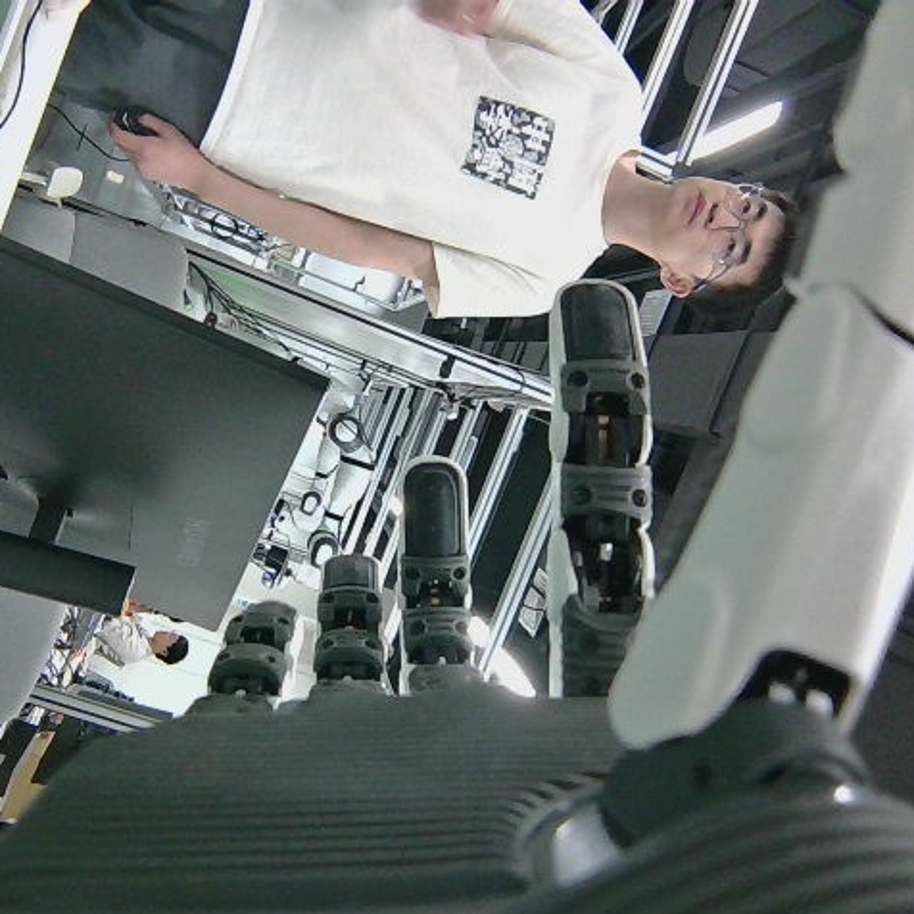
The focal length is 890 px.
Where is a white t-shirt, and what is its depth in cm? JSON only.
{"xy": [475, 144], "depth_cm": 125.1}
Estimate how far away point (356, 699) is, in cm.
10.5
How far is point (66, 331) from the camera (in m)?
0.498
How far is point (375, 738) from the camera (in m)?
0.097
